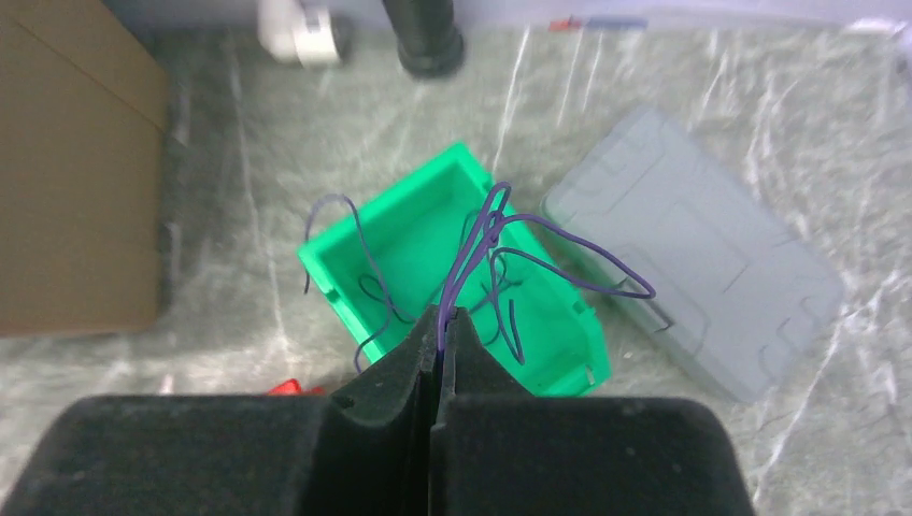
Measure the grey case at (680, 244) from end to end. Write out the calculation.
Actual span: about 19.4 cm
Edges: (587, 157), (799, 357)
Span in pixels = sqrt((799 - 587)^2 + (357 - 157)^2) = 291 px
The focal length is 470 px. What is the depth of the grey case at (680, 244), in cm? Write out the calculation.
Distance from the camera = focal length * actual span / span in pixels = 470 * 19.4 / 291 = 31.3 cm
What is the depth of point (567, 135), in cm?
37.4
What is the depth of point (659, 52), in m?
0.39
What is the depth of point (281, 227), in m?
0.35
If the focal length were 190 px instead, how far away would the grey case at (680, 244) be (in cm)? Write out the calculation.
Distance from the camera = focal length * actual span / span in pixels = 190 * 19.4 / 291 = 12.7 cm
